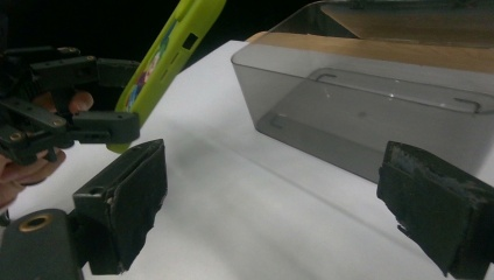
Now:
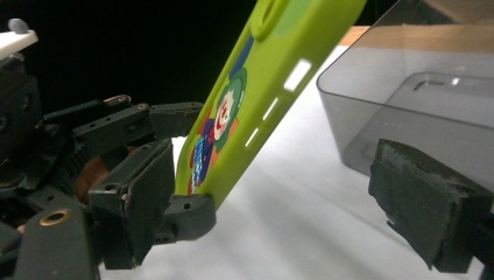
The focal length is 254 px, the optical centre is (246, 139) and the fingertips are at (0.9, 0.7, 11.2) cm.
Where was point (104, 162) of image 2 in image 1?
[53, 99]
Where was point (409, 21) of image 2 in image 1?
[310, 32]
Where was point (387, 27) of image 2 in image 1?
[292, 34]
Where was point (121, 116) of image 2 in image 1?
[72, 61]
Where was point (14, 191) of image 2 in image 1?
out of view
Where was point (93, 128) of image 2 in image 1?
[48, 67]
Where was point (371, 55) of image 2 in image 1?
[278, 52]
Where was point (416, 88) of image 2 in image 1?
[318, 78]
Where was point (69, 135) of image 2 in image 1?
[27, 68]
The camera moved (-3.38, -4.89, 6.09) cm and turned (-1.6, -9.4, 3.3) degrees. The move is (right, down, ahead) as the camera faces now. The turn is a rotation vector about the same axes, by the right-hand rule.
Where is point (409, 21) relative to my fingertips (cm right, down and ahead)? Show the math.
In image 1: (310, 32)
Lens distortion: small
With the camera's turn undone = (310, 32) rotated by (1.6, 9.4, -3.3) degrees = (351, 12)
Shift in x = 351 - 409 = -58 px
Pixels from centre = 351 - 246 = 105 px
Depth = (focal length * move right - pixels from centre * move ahead) / shift = (254 * (-3.38) - 105 * 6.09) / (-58) = (-858.52 - 639.45) / (-58) = -1497.97 / (-58) = 25.8 cm
Right of the camera: about 16.7 cm
Down from the camera: about -12.2 cm
Offset = (right, down, depth) - fingertips = (16.7, -12.2, 25.8) - (0.9, 0.7, 11.2) = (15.8, -12.9, 14.6) cm
Between the fingers? no
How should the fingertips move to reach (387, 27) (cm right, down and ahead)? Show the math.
In image 1: (292, 34)
Lens distortion: small
With the camera's turn undone = (292, 34) rotated by (1.6, 9.4, -3.3) degrees = (331, 17)
Shift in x = 331 - 387 = -56 px
Pixels from centre = 331 - 246 = 85 px
Depth = (focal length * move right - pixels from centre * move ahead) / shift = (254 * (-3.38) - 85 * 6.09) / (-56) = (-858.52 - 517.65) / (-56) = -1376.17 / (-56) = 24.6 cm
Right of the camera: about 13.8 cm
Down from the camera: about -11.0 cm
Offset = (right, down, depth) - fingertips = (13.8, -11.0, 24.6) - (0.9, 0.7, 11.2) = (12.9, -11.7, 13.4) cm
Between the fingers? no
